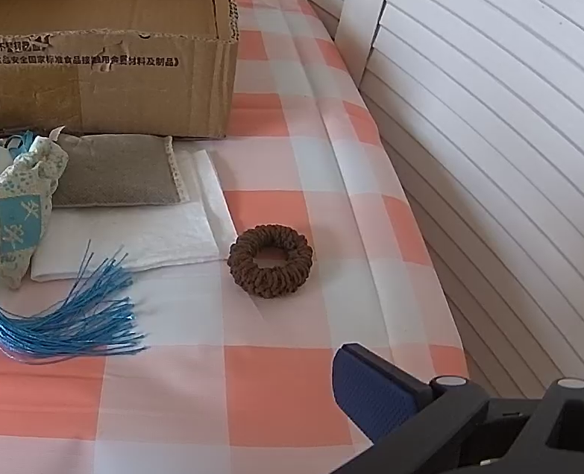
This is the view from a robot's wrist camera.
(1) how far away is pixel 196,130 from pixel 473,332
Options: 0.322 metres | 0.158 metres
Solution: 0.322 metres
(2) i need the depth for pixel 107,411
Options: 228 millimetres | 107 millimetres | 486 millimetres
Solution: 228 millimetres
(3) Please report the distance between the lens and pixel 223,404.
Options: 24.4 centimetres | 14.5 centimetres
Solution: 24.4 centimetres
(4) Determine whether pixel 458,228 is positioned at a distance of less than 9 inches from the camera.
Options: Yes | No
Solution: No
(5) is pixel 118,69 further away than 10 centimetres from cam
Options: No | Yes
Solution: Yes
